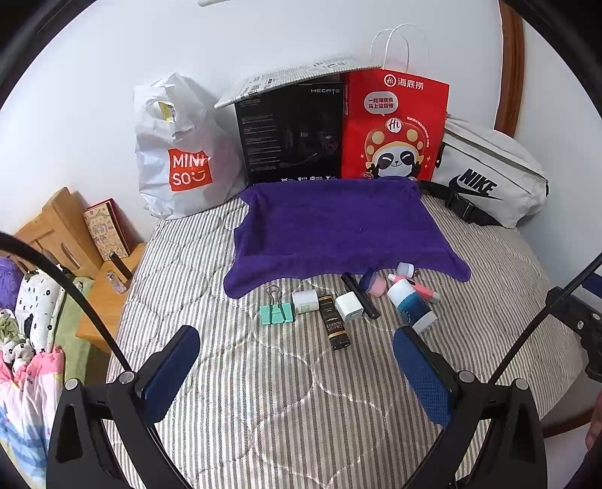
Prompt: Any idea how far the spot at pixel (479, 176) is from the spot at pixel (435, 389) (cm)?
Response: It comes to 53.6 cm.

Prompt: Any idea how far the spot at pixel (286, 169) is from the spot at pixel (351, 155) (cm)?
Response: It comes to 14.3 cm.

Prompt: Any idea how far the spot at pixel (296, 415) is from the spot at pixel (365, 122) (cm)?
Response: It comes to 49.6 cm.

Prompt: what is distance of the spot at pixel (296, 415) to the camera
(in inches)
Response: Roughly 8.6 in.

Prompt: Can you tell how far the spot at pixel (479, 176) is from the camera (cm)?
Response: 37.8 cm from the camera.

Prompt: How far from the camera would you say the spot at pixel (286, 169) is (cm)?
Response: About 47.2 cm from the camera.

